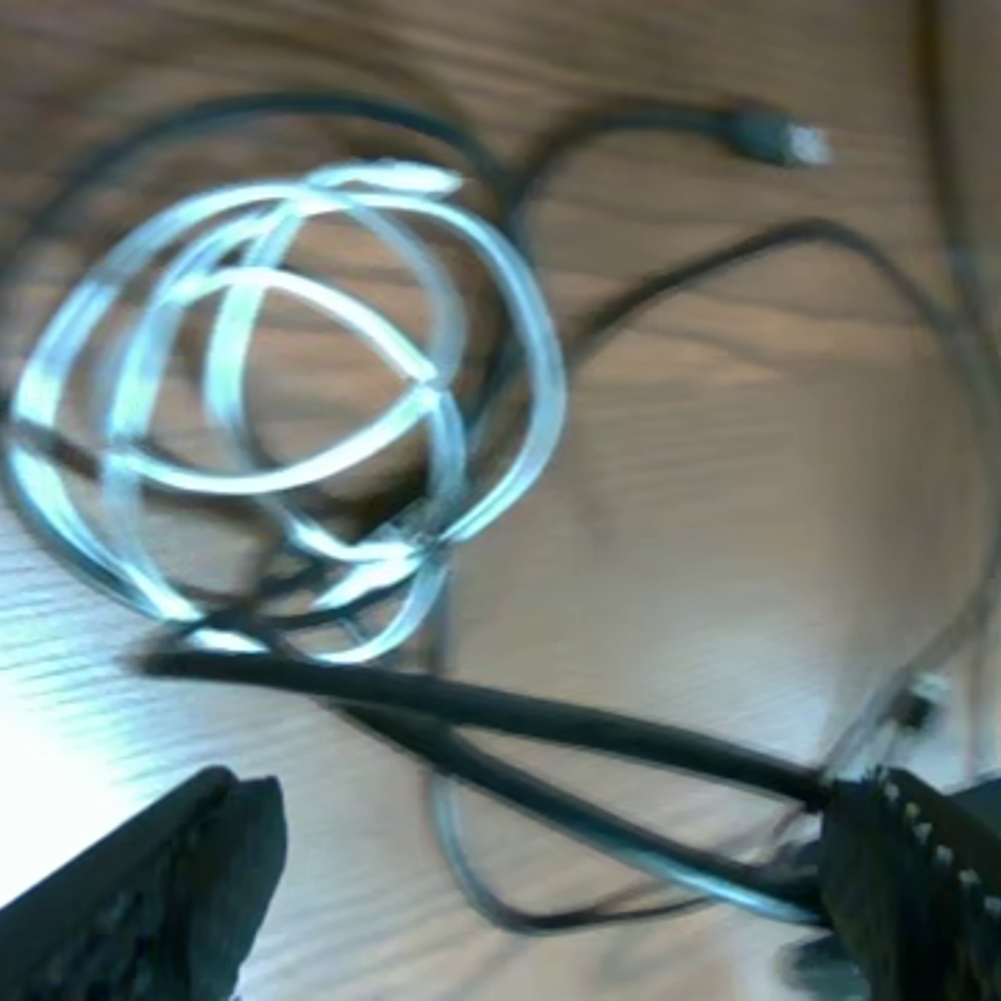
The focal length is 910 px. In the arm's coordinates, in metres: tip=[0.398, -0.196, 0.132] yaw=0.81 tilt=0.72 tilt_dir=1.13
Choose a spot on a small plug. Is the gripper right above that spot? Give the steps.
Small plug: at (777, 140)
Where the gripper would land: (145, 531)
Error right in the picture ≈ 0.199 m
Error up in the picture ≈ 0.100 m
Picture right, in the arm's axes = (cos(yaw), sin(yaw)) = (cos(0.81), sin(0.81)) = (0.689, 0.724)
Picture up, in the arm's axes = (-sin(yaw), cos(yaw)) = (-0.724, 0.689)
Move = error right × picture right + error up × picture up = 0.199 × (0.689, 0.724) + 0.100 × (-0.724, 0.689) = (0.065, 0.213) m
Target = tip + move = (0.398, -0.196) + (0.065, 0.213) = (0.463, 0.017) m
Length of the move = √(0.065² + 0.213²) = 0.223 m
Lined up (within 0.02 m)? 0.223 ≥ 0.02, so no
